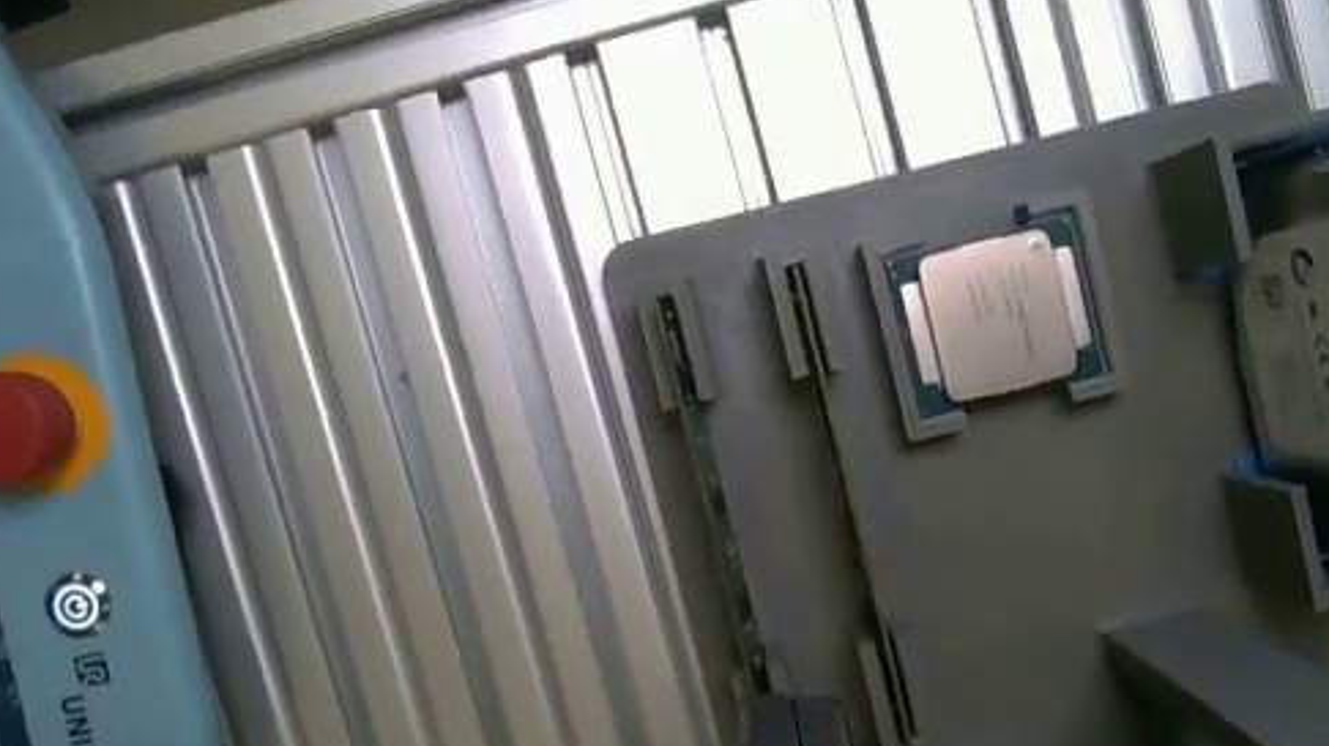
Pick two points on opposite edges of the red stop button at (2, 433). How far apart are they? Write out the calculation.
True size: about 2.8 cm
Endpoints: (2, 373), (2, 487)
Size in the image = 487 - 373 = 114 px
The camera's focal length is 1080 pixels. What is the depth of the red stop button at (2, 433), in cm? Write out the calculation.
Distance = focal length * true size / size in the image = 1080 * 2.8 / 114 = 26.5 cm
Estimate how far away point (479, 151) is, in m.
0.322
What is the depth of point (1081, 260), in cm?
30.1
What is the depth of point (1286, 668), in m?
0.253
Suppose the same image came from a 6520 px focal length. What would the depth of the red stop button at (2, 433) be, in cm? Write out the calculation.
Distance = focal length * true size / size in the image = 6520 * 2.8 / 114 = 160.1 cm
